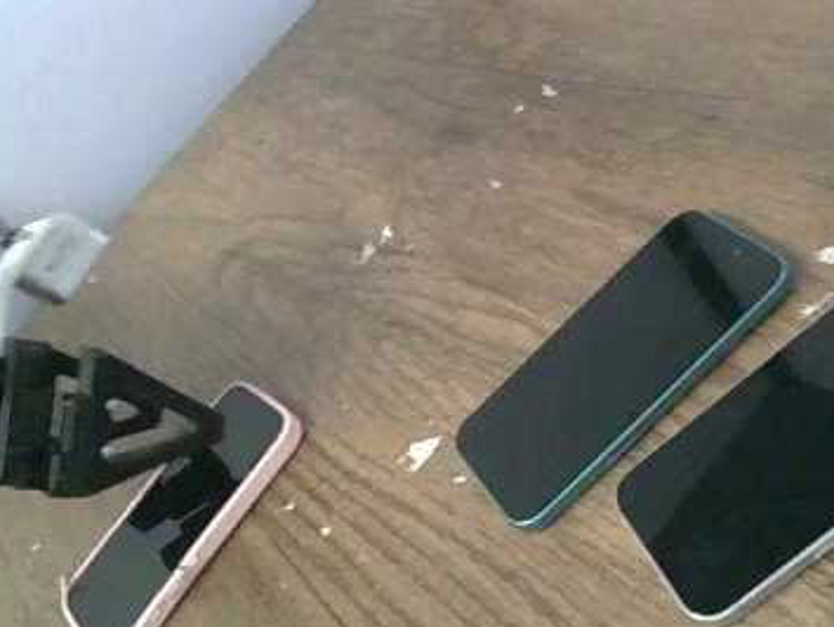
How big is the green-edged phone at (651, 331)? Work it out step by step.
Actual span ≈ 14.6 cm
Opposite edges: (489, 489), (750, 236)
Span in pixels = √((750 − 489)² + (489 − 236)²) = 363 px
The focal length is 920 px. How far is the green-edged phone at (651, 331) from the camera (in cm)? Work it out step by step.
Distance from the camera = focal length × actual span / span in pixels = 920 × 14.6 / 363 = 37.0 cm
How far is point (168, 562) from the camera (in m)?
0.454
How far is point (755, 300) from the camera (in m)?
0.351
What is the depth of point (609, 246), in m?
0.428
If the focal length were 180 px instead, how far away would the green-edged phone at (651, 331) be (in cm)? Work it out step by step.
Distance from the camera = focal length × actual span / span in pixels = 180 × 14.6 / 363 = 7.2 cm
